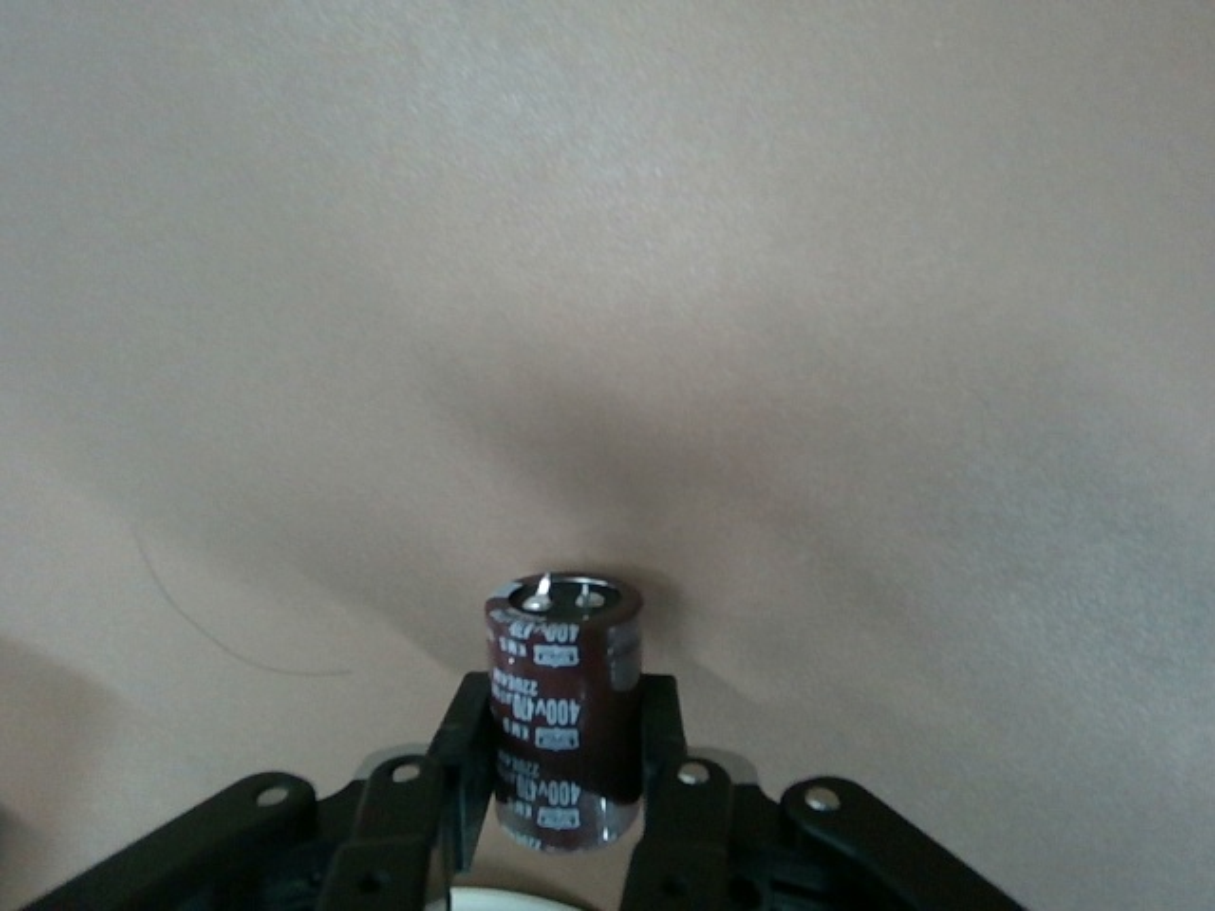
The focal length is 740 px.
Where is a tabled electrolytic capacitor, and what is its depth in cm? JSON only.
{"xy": [562, 634], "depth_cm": 12.7}
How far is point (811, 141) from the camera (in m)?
0.143
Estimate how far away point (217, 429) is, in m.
0.174
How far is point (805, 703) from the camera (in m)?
0.168
